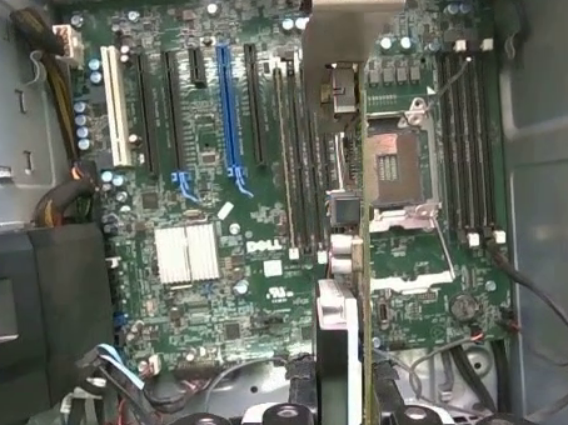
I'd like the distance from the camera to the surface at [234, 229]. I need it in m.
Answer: 0.38 m.
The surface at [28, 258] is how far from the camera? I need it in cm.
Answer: 26 cm.
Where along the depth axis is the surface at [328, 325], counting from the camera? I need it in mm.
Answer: 134 mm.
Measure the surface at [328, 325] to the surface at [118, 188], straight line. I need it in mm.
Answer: 283 mm.
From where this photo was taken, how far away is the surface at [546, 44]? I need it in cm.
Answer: 31 cm.
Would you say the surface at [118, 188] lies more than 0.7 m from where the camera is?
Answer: No.
